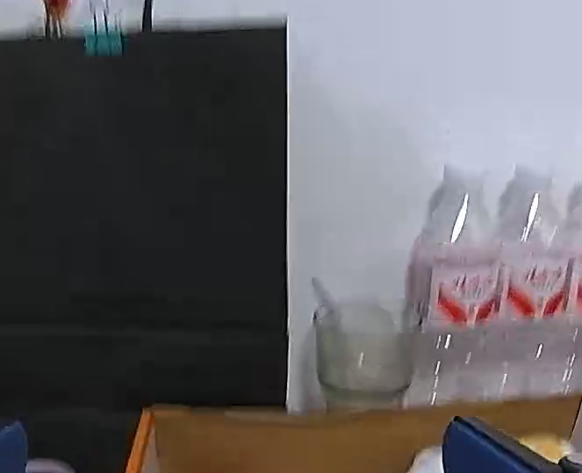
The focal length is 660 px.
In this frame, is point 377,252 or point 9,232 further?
point 377,252

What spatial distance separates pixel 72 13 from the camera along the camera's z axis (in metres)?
0.470

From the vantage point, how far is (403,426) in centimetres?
43.3

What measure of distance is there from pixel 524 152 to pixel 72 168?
35.4 cm

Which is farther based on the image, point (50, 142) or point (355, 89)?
point (355, 89)

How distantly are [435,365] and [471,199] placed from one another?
132 millimetres

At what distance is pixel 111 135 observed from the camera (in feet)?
1.303

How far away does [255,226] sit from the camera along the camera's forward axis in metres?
0.408

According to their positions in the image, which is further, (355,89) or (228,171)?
(355,89)

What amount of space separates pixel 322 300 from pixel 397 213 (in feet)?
0.307

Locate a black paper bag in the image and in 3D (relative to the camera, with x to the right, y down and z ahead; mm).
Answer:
(108, 217), at (-115, -13, 404)

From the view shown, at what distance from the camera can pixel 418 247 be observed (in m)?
0.517

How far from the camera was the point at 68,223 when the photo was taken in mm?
403

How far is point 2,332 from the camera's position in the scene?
40.9cm

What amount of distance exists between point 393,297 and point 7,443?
44.9 cm

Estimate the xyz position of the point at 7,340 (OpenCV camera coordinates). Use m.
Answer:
(-0.191, 0.070, 0.411)

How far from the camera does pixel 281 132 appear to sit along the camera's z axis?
0.397 metres

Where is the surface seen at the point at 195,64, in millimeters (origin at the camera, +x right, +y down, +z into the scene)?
(-58, -106, 392)
